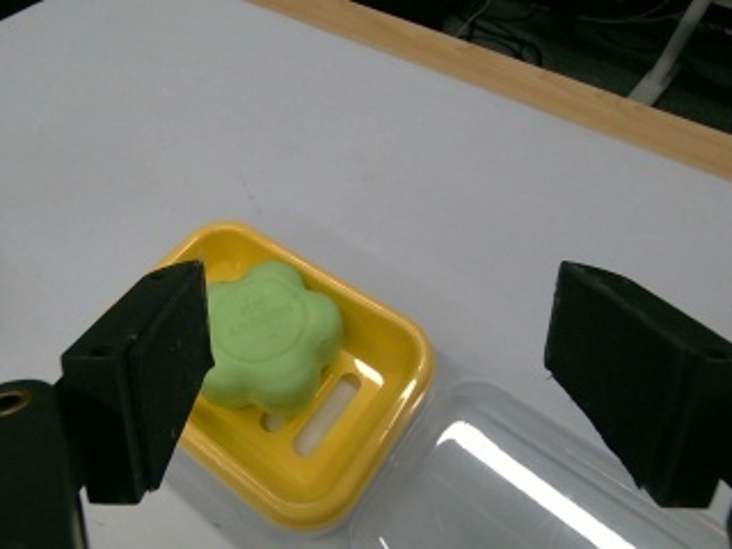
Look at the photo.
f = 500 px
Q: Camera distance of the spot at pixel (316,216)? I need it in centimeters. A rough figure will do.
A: 29cm
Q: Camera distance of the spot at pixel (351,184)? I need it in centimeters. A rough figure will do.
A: 30cm
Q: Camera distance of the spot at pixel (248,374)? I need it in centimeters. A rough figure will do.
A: 18cm
